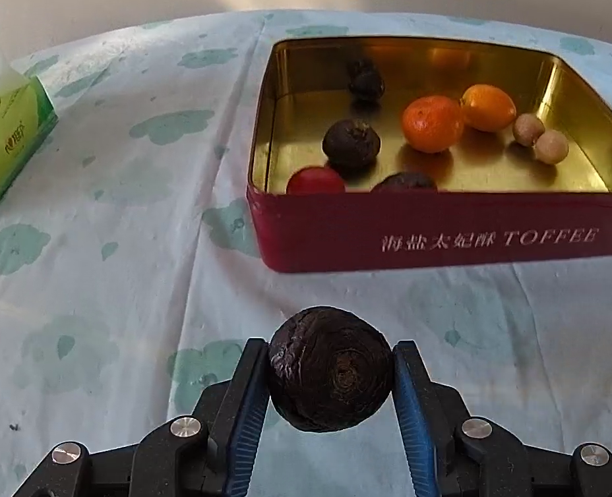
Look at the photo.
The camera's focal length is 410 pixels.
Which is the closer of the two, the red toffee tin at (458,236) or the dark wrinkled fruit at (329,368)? The dark wrinkled fruit.
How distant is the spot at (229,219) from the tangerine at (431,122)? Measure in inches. 5.3 inches.
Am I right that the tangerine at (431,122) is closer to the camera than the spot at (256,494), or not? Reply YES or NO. NO.
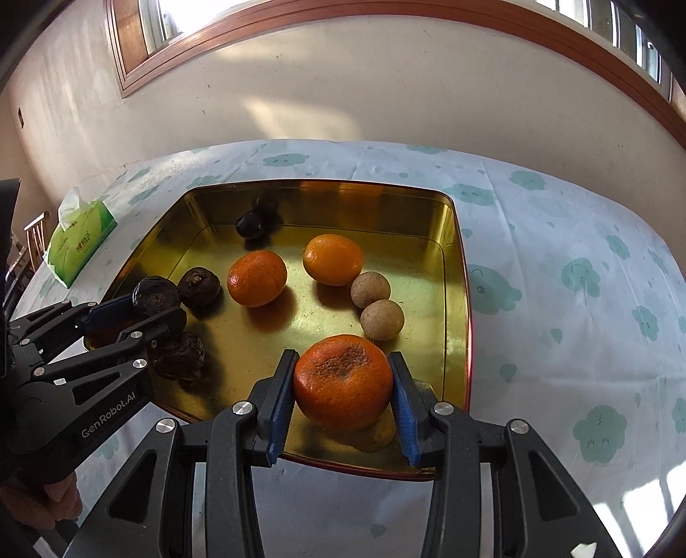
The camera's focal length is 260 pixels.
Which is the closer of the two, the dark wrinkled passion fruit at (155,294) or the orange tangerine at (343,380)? The orange tangerine.
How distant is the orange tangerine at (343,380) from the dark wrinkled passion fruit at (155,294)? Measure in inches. 5.5 inches.
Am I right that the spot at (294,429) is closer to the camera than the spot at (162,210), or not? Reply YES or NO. YES.
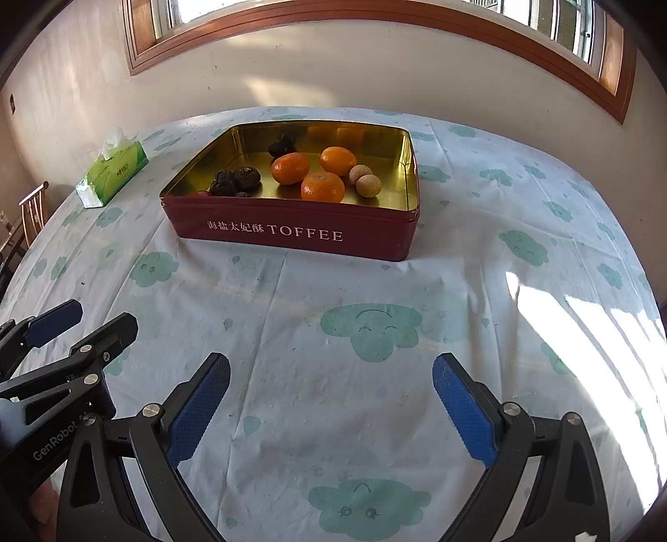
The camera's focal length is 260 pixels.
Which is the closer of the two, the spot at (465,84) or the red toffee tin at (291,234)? The red toffee tin at (291,234).
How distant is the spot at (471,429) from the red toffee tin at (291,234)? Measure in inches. 7.1 inches.
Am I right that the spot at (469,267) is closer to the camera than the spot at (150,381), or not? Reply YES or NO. NO.
